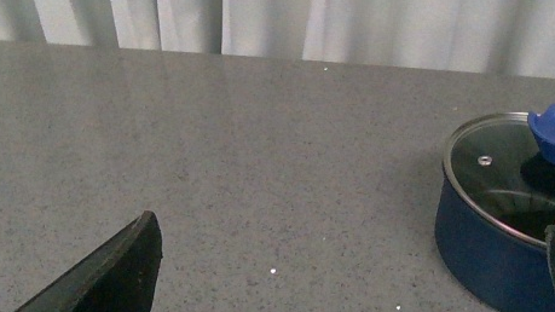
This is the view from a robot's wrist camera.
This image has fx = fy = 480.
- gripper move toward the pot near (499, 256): Right 0.131 m, down 0.180 m, forward 0.175 m.
